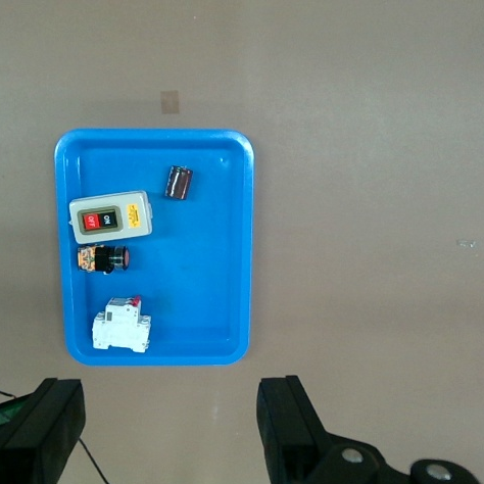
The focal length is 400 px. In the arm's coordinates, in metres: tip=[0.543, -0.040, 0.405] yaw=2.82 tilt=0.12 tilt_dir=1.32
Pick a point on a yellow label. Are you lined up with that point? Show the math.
Yellow label: at (133, 209)
Spot straight below the gripper: (186, 234)
Gap right in the image ≈ -0.067 m
Gap up in the image ≈ 0.042 m
Image right, in the arm's axes = (cos(yaw), sin(yaw)) = (cos(2.82), sin(2.82)) = (-0.949, 0.316)
Image up, in the arm's axes = (-sin(yaw), cos(yaw)) = (-0.316, -0.949)
Move = gap right × image right + gap up × image up = -0.067 × (-0.949, 0.316) + 0.042 × (-0.316, -0.949) = (0.050, -0.061) m
Goal = tip + move = (0.543, -0.040) + (0.050, -0.061) = (0.593, -0.101) m
Length of the move = √(0.050² + (-0.061)²) = 0.079 m
Lined up (within 0.02 m)? 0.079 ≥ 0.02, so no
